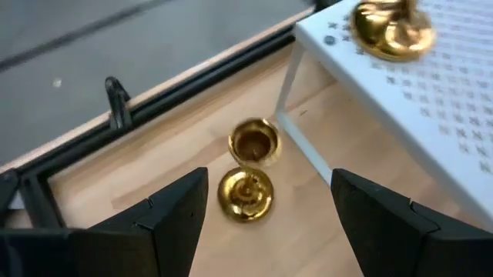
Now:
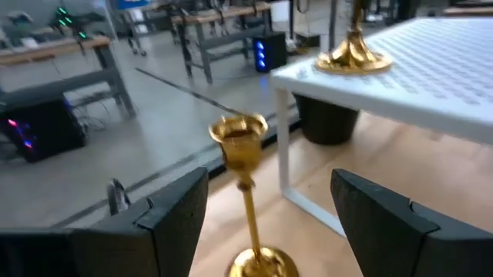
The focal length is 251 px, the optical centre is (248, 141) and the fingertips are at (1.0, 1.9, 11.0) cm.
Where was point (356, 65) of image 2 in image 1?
[388, 45]
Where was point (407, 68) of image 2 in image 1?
[440, 58]
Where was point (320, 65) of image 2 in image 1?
[353, 25]
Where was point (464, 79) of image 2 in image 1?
[479, 101]
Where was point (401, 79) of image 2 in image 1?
[424, 82]
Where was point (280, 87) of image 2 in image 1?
[302, 43]
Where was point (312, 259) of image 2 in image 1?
[287, 184]
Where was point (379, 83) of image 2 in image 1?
[401, 83]
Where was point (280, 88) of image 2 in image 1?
[301, 44]
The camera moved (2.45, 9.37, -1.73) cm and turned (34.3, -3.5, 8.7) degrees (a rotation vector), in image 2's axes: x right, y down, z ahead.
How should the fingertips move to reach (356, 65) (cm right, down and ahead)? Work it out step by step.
Match in image 1: (388, 45)
Lens distortion: small
With the camera's turn undone = (388, 45) rotated by (-34.3, 3.5, -8.7) degrees = (395, 179)
Disparity in y = 179 - 65 = 114 px
Pixels from centre = 179 - 141 = 38 px
Depth = (focal length · move down - pixels from centre · move ahead) / disparity = (251 · 9.37 - 38 · (-1.73)) / 114 = (2351.87 - (-65.74)) / 114 = 2417.61 / 114 = 21.2 cm
Right of the camera = (x - centre x) · depth / focal length = (356 - 248) · 21.2 / 251 = 9.1 cm
Down from the camera = (y - centre y) · depth / focal length = (65 - 141) · 21.2 / 251 = -6.4 cm
From the fingertips = (right, down, depth) - fingertips = (9.1, -6.4, 21.2) - (1.0, 1.9, 11.0) = (8.1, -8.3, 10.2) cm
Would the fingertips close on that exact spot? no
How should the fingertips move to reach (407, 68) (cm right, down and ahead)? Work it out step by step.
Match in image 1: (440, 58)
Lens distortion: small
With the camera's turn undone = (440, 58) rotated by (-34.3, 3.5, -8.7) degrees = (452, 182)
Disparity in y = 182 - 68 = 114 px
Pixels from centre = 182 - 141 = 41 px
Depth = (focal length · move down - pixels from centre · move ahead) / disparity = (251 · 9.37 - 41 · (-1.73)) / 114 = (2351.87 - (-70.93)) / 114 = 2422.8 / 114 = 21.3 cm
Right of the camera ≈ 13.7 cm
Down from the camera ≈ -6.3 cm
From the fingertips = (right, down, depth) - fingertips = (13.7, -6.3, 21.3) - (1.0, 1.9, 11.0) = (12.7, -8.2, 10.3) cm
Would the fingertips close on that exact spot? no
